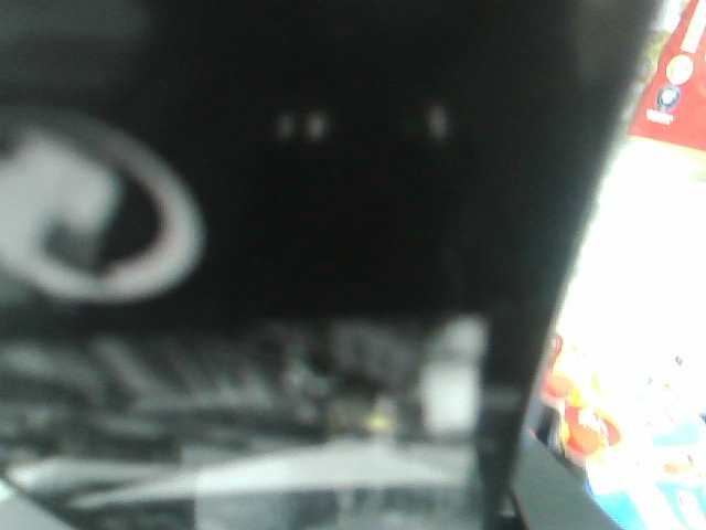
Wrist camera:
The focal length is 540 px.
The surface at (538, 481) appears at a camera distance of 0.073 m.
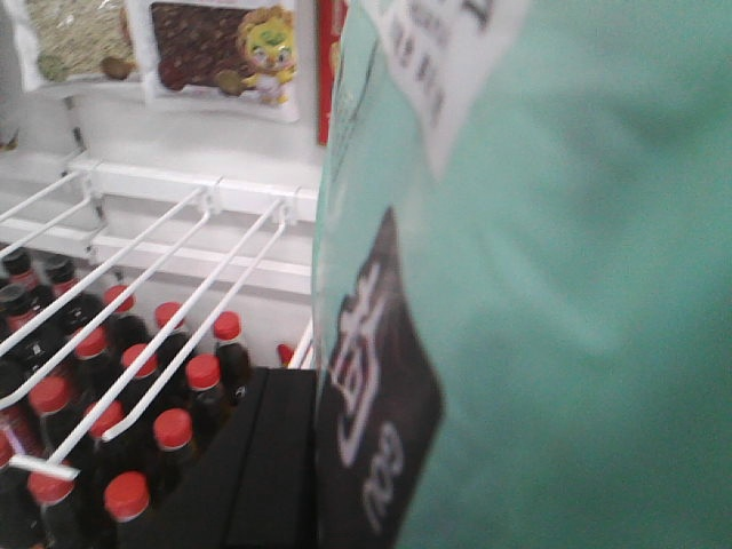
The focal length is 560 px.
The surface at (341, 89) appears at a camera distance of 0.115 m.
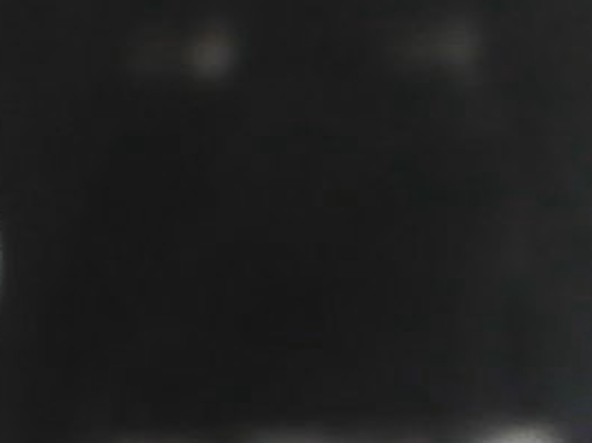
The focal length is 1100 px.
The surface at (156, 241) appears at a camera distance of 0.040 m.
